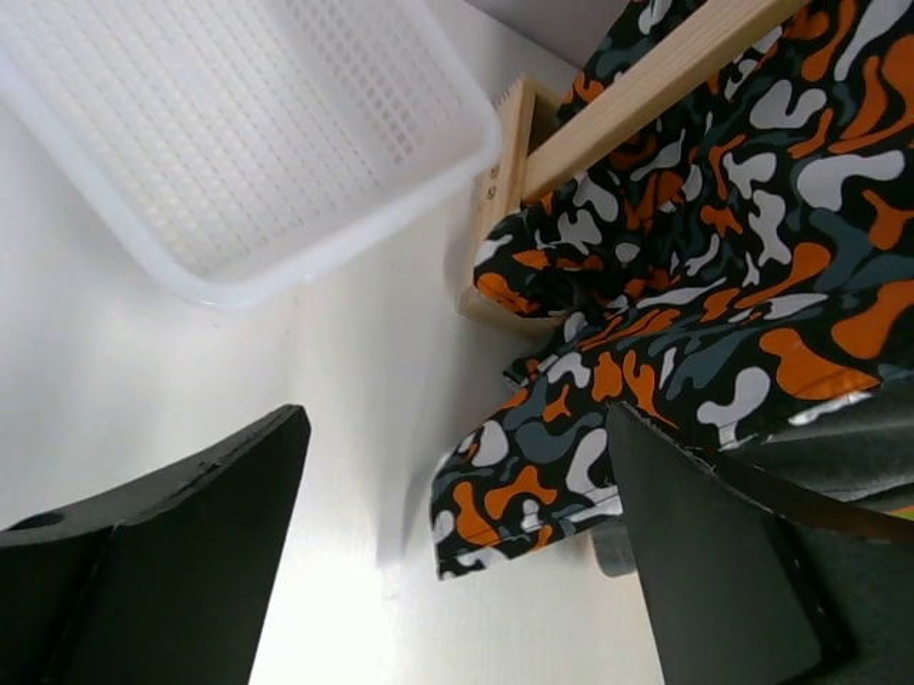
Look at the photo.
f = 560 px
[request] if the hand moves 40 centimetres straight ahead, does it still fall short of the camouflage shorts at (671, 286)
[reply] No
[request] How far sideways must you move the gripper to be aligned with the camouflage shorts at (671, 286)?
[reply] Right by 14.9 centimetres
